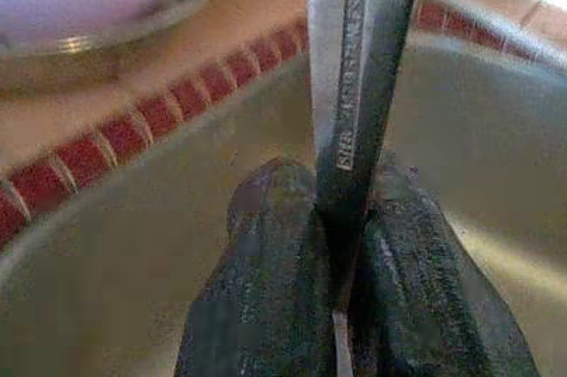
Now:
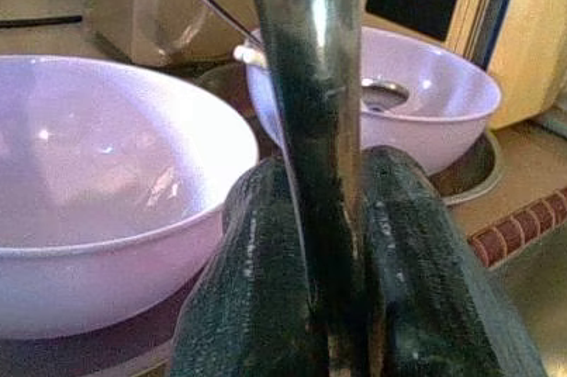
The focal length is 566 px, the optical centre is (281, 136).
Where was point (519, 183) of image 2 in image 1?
[262, 14]
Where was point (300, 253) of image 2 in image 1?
on the gripper
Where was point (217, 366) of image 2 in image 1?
on the gripper
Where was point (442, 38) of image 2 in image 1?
out of view
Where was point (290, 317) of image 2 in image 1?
on the gripper
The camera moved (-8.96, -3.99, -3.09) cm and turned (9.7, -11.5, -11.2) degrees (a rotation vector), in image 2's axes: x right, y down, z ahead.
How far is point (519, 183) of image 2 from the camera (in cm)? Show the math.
Match in image 1: (262, 14)
Lens distortion: small
Corrected for the turn = (262, 14) rotated by (-9.7, 11.5, 11.2) degrees = (390, 120)
Disparity in x = 390 − 519 = -129 px
Pixels from centre = 390 − 281 = 109 px
Depth = (focal length × move right − pixels from centre × move ahead) / disparity = (566 × (-8.96) − 109 × (-3.09)) / (-129) = (-5071.36 − (-336.81)) / (-129) = -4734.55 / (-129) = 36.7 cm
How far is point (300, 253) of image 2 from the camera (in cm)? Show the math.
Match in image 1: it moves with the camera, so can't triangulate
Depth by eye ≈ 6.5 cm
